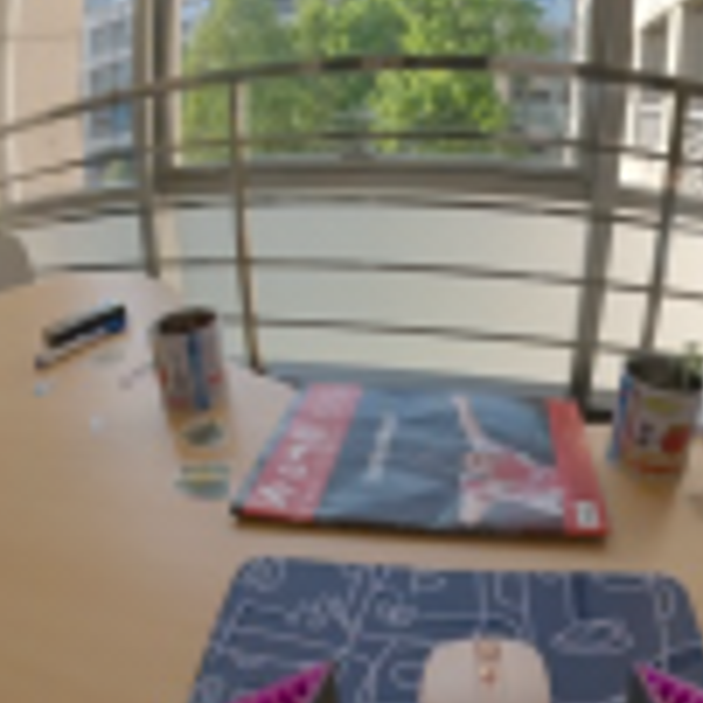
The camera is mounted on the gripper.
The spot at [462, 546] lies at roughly 0.4 m from the camera.
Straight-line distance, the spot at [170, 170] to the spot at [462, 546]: 2.0 m.
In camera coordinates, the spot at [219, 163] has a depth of 2.0 m.
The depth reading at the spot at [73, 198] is 2.3 m.
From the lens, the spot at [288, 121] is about 1.9 m away.
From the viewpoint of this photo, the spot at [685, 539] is 0.4 m away.
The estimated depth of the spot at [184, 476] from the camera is 0.5 m.
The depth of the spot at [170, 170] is 2.1 m.
